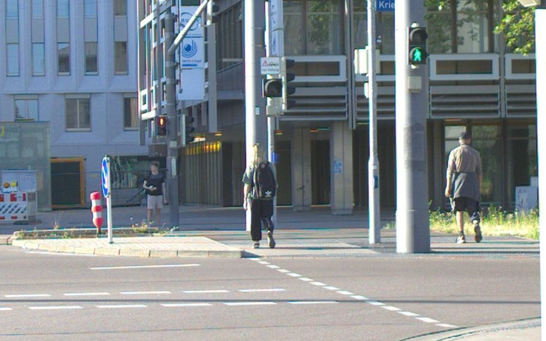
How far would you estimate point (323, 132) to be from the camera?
246ft

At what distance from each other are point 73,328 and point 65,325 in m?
0.50

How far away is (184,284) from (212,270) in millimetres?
2388

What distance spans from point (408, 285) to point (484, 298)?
183 cm

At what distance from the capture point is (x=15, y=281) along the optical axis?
24626 millimetres

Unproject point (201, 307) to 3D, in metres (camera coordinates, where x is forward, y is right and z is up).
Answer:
(20.53, -0.72, -1.38)

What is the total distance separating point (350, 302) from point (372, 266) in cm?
529

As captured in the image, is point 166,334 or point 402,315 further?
point 402,315

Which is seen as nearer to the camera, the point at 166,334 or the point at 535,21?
the point at 166,334

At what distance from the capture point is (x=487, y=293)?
23031 millimetres

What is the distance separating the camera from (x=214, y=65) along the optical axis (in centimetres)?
6696

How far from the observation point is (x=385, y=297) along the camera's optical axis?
22131 mm

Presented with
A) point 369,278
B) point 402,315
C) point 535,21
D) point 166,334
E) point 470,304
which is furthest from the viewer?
point 535,21

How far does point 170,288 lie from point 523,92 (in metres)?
44.5

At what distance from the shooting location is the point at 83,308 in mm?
20424

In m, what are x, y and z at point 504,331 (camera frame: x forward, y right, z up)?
(18.21, 2.05, -1.41)

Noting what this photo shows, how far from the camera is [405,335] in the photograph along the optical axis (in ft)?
58.1

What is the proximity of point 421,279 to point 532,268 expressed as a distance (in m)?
2.64

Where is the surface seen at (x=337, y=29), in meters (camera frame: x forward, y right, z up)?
(72.66, 2.27, 4.96)

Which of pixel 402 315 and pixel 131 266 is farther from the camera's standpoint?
pixel 131 266

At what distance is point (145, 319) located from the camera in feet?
64.1

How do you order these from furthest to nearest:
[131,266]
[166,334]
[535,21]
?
1. [535,21]
2. [131,266]
3. [166,334]

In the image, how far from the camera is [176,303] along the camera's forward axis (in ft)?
69.6
